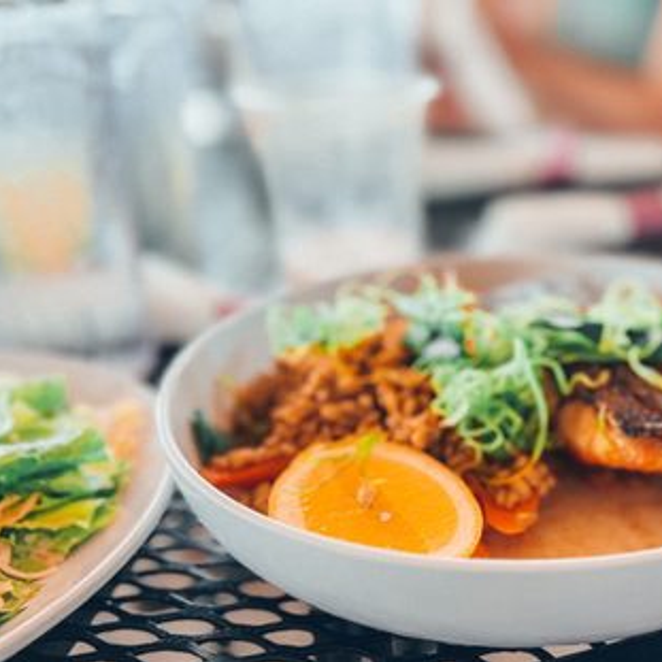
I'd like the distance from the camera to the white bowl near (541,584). 45.1 cm
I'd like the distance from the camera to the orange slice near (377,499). 50.2 cm
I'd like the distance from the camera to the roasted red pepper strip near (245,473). 53.9 cm
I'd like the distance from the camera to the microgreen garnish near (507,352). 55.9 cm
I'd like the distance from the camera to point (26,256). 64.7 cm
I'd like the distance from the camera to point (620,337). 56.1 cm
